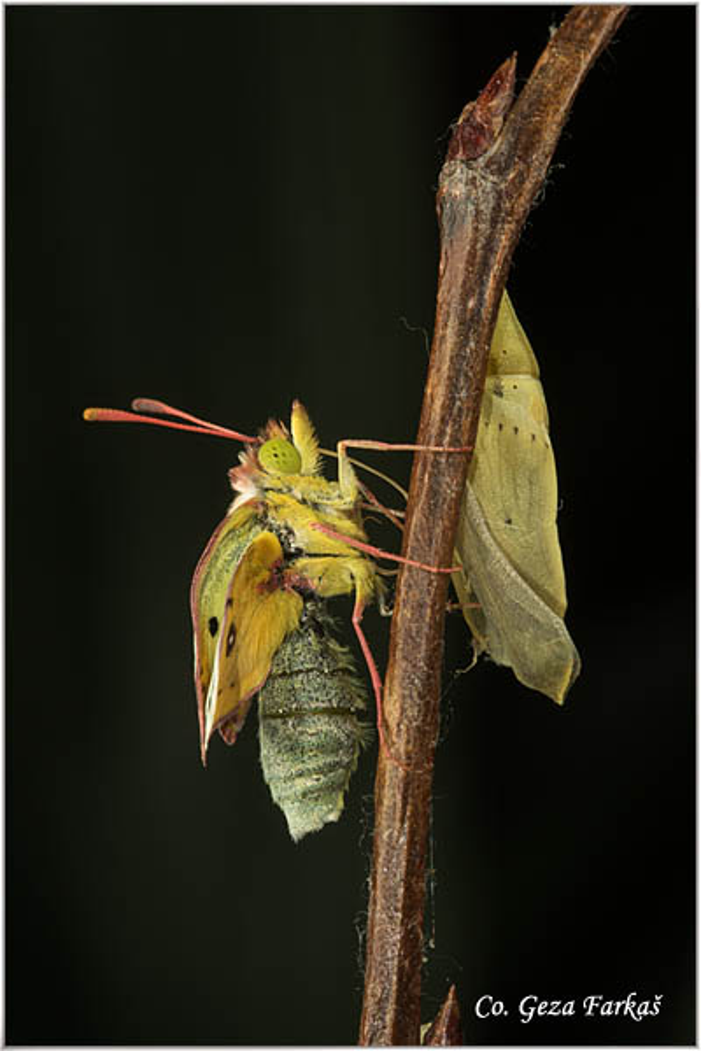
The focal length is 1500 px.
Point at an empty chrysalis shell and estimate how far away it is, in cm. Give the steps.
Location: (516, 524)
Edge pixels: (505, 293), (526, 685)
Size in the image = √((526 - 505)² + (685 - 293)²) = 393 px
Real size ≈ 2.1 cm
Depth = focal length · real size / size in the image = 1500 · 2.1 / 393 = 8.0 cm
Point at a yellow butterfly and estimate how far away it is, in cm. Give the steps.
Location: (281, 603)
Edge pixels: (267, 424), (309, 831)
Size in the image = √((309 - 267)² + (831 - 424)²) = 409 px
Real size ≈ 2.2 cm
Depth = focal length · real size / size in the image = 1500 · 2.2 / 409 = 8.1 cm
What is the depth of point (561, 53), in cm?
6.7
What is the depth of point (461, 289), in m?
0.069
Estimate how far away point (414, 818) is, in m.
0.070
